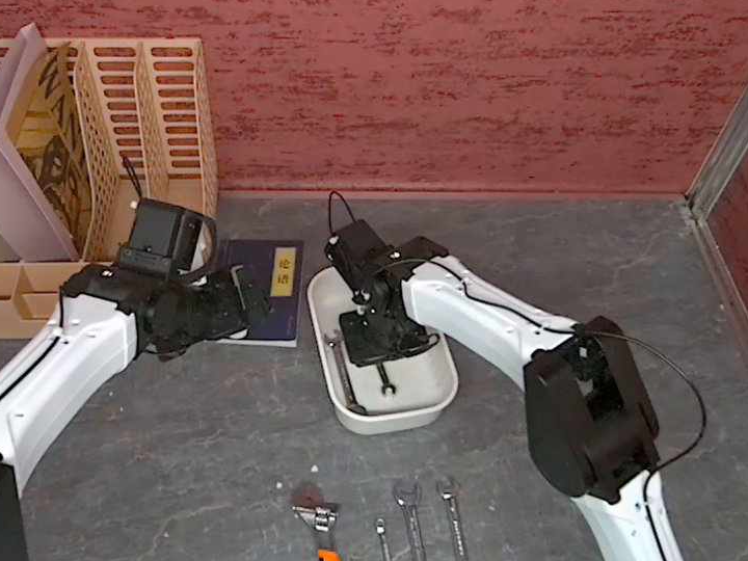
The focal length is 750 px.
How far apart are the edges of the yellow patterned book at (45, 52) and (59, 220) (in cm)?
22.6
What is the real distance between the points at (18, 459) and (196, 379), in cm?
53.5
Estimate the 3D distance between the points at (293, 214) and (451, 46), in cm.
35.7
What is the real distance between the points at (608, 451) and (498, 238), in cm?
60.5
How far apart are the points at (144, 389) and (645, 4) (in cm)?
84.3
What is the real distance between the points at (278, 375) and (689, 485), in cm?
53.5
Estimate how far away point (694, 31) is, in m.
1.04
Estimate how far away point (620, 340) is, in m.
0.62
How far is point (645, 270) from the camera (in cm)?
114.6
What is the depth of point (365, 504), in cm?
90.9
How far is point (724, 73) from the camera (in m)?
1.09
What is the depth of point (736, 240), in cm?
119.4
